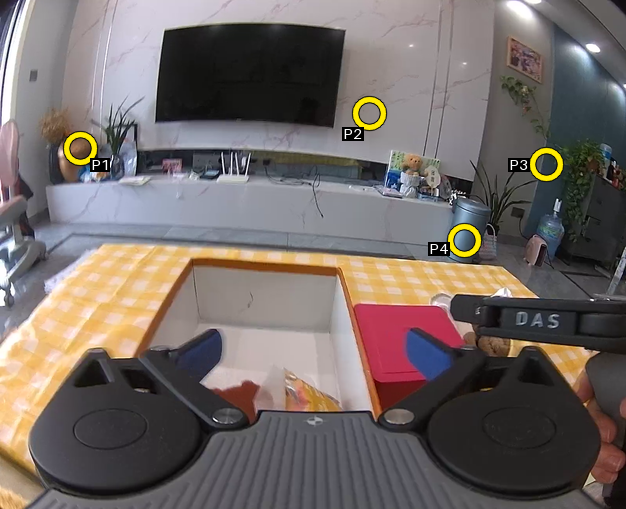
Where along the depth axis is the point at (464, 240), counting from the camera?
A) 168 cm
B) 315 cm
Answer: A) 168 cm
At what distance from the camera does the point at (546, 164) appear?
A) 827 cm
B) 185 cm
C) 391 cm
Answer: B) 185 cm
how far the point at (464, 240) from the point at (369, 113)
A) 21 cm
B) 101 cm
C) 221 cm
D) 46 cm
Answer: B) 101 cm
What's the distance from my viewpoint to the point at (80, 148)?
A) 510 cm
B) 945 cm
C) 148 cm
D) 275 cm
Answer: C) 148 cm
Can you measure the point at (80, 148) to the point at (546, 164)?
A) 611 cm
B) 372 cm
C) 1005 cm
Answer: B) 372 cm
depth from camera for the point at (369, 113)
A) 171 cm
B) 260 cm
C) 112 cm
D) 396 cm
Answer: A) 171 cm
